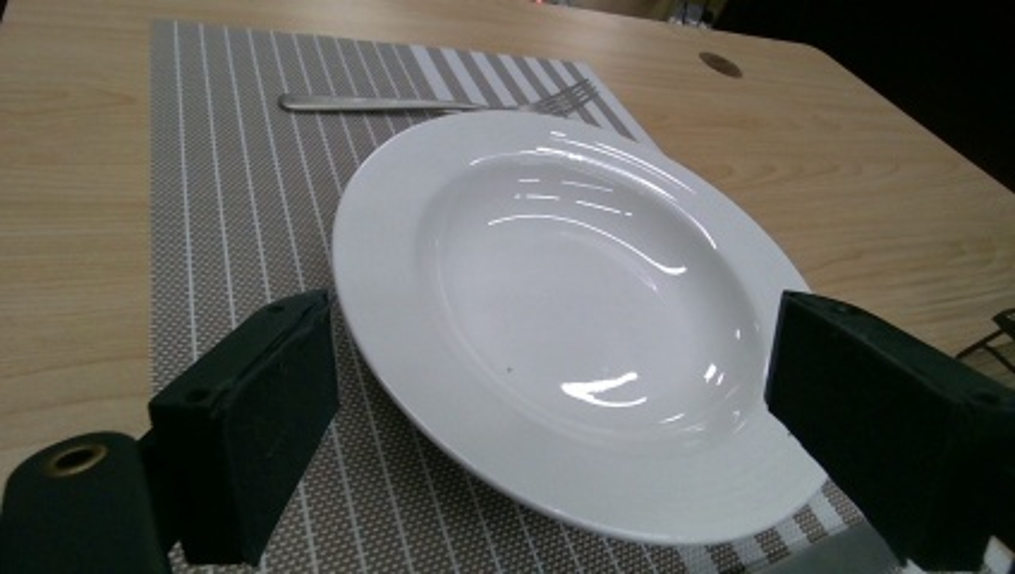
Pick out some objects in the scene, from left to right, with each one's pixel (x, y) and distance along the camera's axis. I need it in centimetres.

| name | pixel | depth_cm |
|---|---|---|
| gray striped placemat | [245, 194] | 23.0 |
| white plate | [568, 309] | 23.1 |
| silver fork | [570, 99] | 37.6 |

